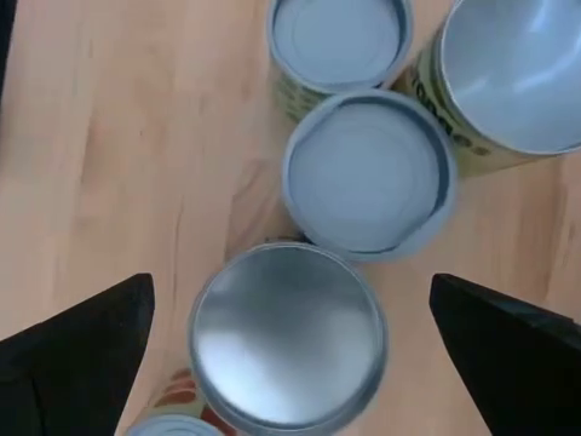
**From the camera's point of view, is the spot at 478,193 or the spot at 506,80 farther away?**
spot at 478,193

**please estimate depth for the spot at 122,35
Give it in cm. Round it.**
23

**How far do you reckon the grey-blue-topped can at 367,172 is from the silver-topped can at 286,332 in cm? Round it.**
7

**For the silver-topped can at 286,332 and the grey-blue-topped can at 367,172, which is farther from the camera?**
grey-blue-topped can

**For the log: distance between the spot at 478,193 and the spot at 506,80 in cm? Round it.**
11

